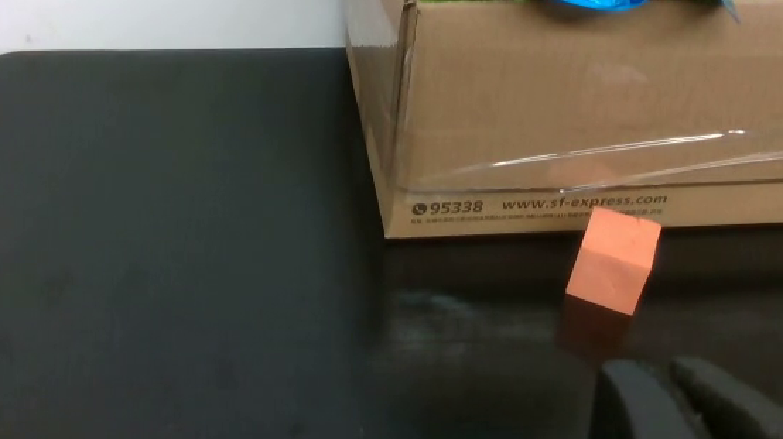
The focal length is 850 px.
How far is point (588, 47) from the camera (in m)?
0.414
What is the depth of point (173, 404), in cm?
41.0
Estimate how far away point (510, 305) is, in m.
0.466
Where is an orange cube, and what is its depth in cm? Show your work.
Location: (615, 263)
Opposite edges: (599, 306), (630, 215)
Apparent size = sqrt((630 - 599)**2 + (306 - 215)**2) = 96 px
True size ~ 5.2 cm
Depth = focal length * true size / apparent size = 850 * 5.2 / 96 = 46.0 cm
